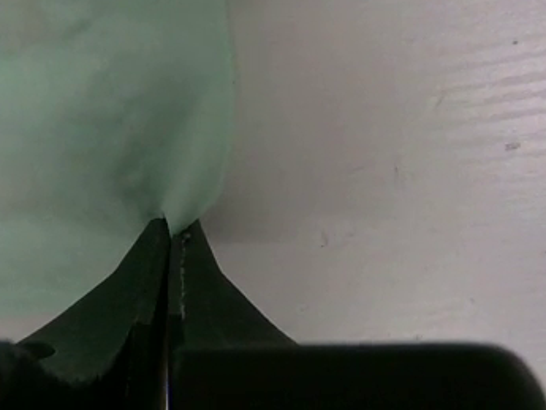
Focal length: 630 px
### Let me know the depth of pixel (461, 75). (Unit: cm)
From the viewpoint of this photo, pixel (461, 75) is 12.7cm away.

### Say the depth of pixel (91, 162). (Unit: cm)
The camera's distance to pixel (91, 162) comes out to 14.3cm.

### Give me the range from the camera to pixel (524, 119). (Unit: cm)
Pixel (524, 119) appears at a camera distance of 13.2cm.

